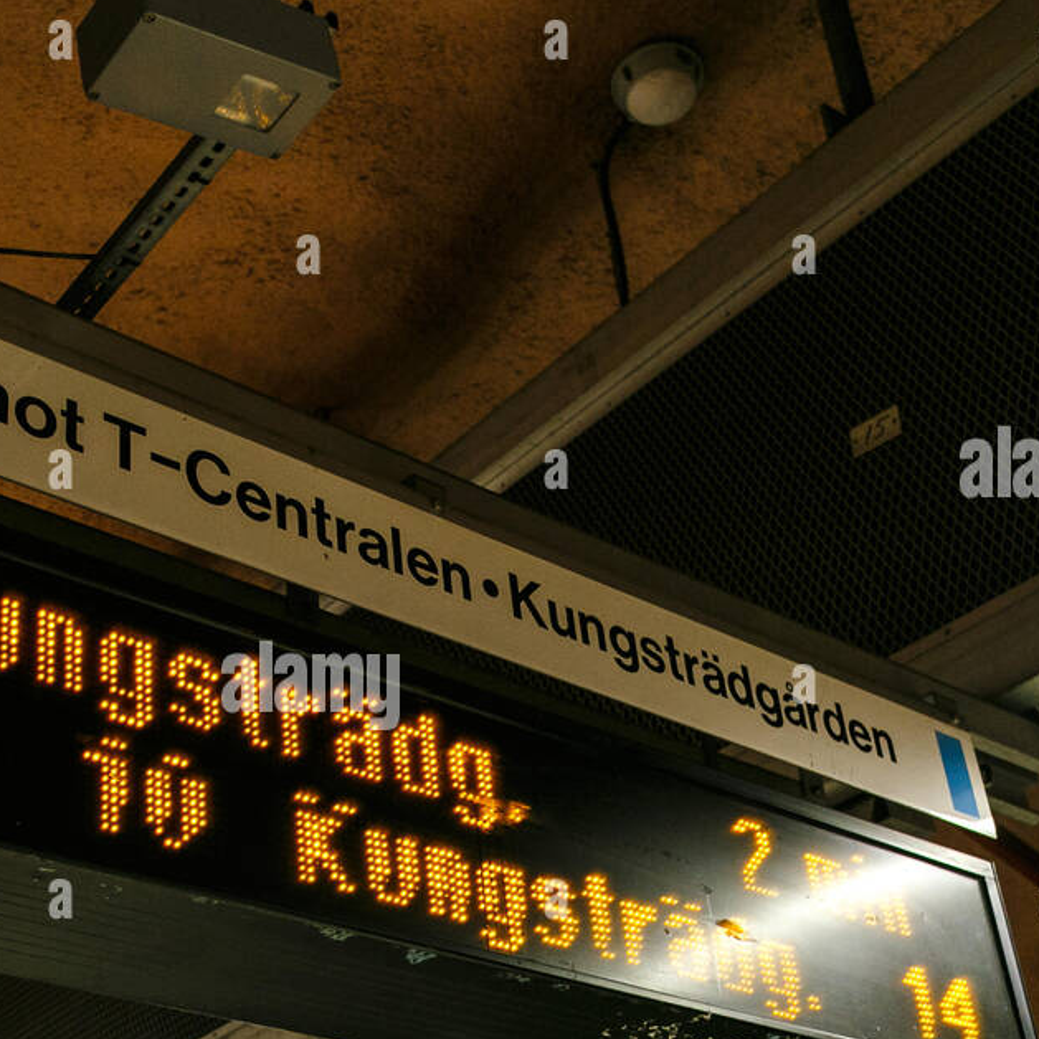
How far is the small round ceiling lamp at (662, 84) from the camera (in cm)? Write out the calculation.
Endpoints: (610, 84), (702, 84)
Physical span ≈ 21.6 cm
Span in the image = 702 − 610 = 92 px
Focal length ≈ 1770 px
Distance from the camera = focal length × physical span ÷ span in the image = 1770 × 21.6 ÷ 92 = 415.6 cm
